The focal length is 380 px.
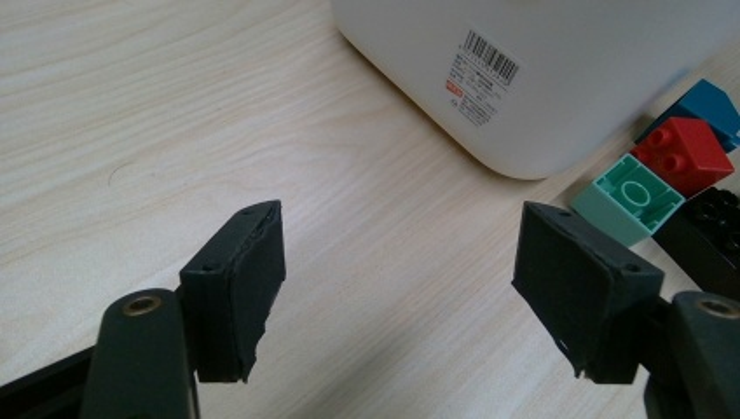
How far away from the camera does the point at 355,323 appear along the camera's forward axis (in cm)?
14.7

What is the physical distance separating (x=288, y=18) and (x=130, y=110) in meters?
0.109

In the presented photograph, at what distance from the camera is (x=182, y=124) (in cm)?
18.4

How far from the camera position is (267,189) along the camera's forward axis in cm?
17.2

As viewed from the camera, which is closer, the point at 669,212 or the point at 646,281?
the point at 646,281

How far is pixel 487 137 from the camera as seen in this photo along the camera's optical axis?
167 mm

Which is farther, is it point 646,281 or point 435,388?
point 435,388

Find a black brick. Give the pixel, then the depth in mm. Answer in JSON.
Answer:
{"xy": [711, 229], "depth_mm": 165}

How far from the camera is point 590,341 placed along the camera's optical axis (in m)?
0.072

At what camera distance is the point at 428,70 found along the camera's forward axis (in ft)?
0.562

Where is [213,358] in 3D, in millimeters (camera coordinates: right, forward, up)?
(-29, 70, -28)

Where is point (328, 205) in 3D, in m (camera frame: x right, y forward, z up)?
(-0.018, 0.171, 0.002)

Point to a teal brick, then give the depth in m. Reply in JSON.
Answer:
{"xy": [630, 199], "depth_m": 0.166}

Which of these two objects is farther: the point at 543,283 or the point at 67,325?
the point at 67,325

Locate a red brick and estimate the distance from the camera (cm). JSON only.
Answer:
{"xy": [683, 152], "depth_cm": 17.4}

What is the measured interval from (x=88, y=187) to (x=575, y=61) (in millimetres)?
196

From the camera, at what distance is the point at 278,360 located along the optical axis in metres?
0.137

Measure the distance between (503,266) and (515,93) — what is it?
0.073 m

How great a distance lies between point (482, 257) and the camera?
0.168 m

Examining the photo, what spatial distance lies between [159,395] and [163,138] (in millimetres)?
159
